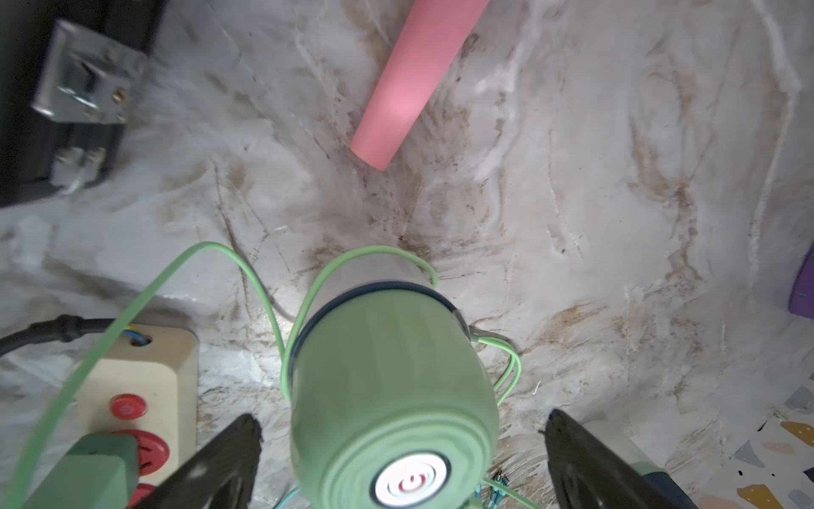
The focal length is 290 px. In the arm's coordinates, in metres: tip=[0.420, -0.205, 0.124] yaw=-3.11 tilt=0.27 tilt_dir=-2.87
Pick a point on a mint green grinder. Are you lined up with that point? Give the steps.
Mint green grinder: pixel (393, 387)
Where the gripper would land: (402, 426)
Offset right in the image ~ -0.003 m
Offset up in the image ~ 0.015 m
Image right, in the arm's axes = (cos(yaw), sin(yaw)) = (cos(-3.11), sin(-3.11)) = (-1.000, -0.032)
Image up, in the arm's axes = (-sin(yaw), cos(yaw)) = (0.032, -1.000)
Move = offset right * image right + offset up * image up = -0.003 * (-1.000, -0.032) + 0.015 * (0.032, -1.000) = (0.003, -0.015) m
Target = tip + move = (0.420, -0.205) + (0.003, -0.015) = (0.423, -0.220) m
Length of the move = sqrt(0.003**2 + (-0.015)**2) = 0.015 m
Lined up (within 0.02 m)? 0.015 < 0.02, so yes
